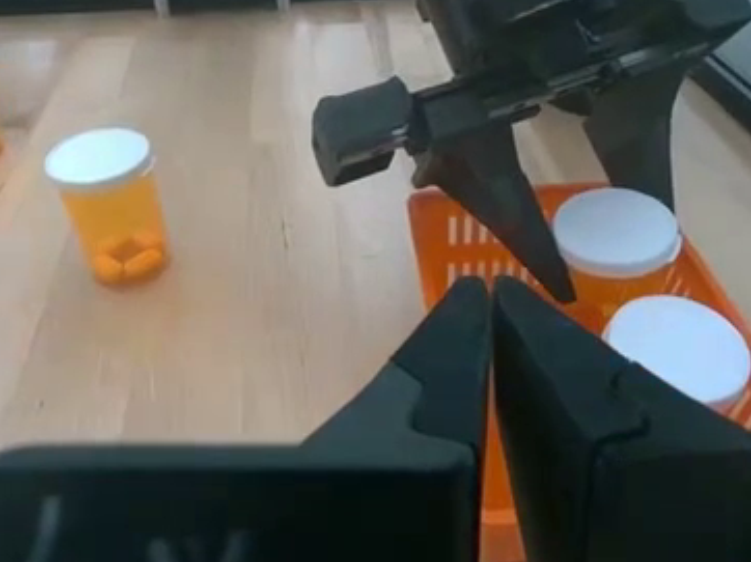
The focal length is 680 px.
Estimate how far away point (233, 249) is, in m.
0.349
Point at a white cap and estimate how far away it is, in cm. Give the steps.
Location: (615, 227)
Endpoints: (552, 232), (679, 232)
Size in pixels = 679 − 552 = 127 px
Physical size ≈ 4.7 cm
Distance from the camera = focal length × physical size ÷ size in pixels = 680 × 4.7 ÷ 127 = 25.2 cm
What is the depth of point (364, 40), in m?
0.553
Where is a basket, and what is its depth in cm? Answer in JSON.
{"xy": [457, 249], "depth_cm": 30.7}
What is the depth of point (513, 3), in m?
0.242
